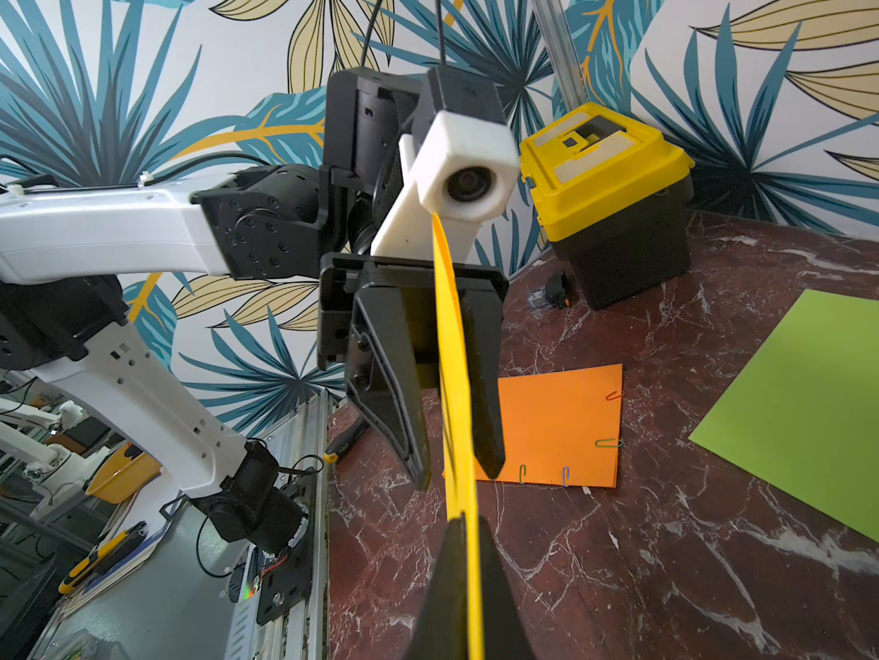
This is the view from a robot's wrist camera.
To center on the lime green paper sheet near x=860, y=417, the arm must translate right.
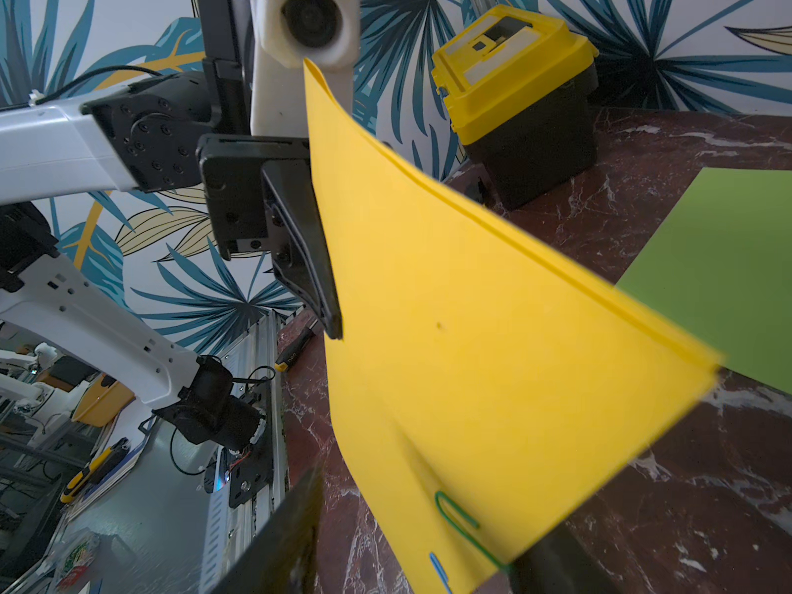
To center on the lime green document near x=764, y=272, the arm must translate right.
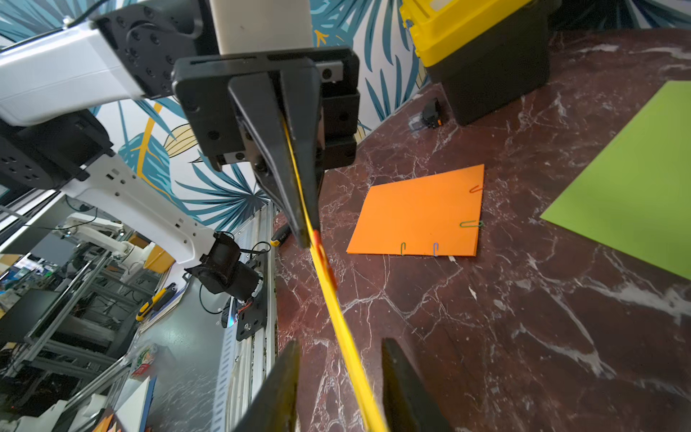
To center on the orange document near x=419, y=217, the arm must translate right.
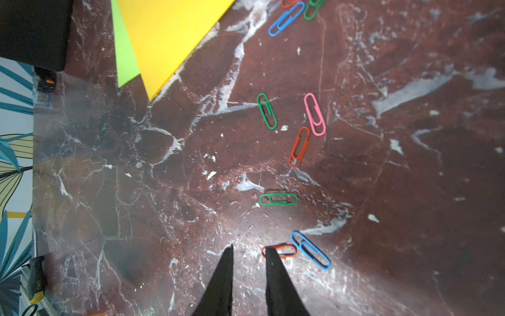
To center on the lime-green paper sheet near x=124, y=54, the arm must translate left.
